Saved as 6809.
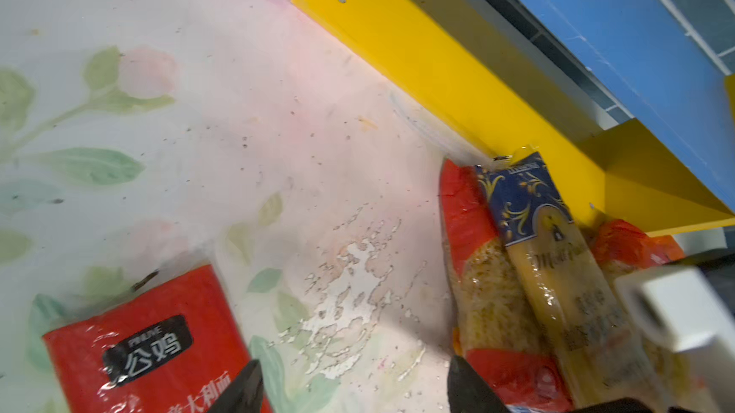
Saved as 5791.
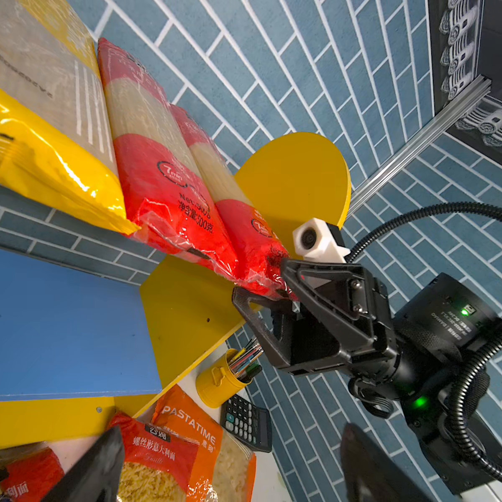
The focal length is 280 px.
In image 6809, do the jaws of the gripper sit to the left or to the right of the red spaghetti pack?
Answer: right
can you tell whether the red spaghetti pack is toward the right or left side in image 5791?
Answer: left
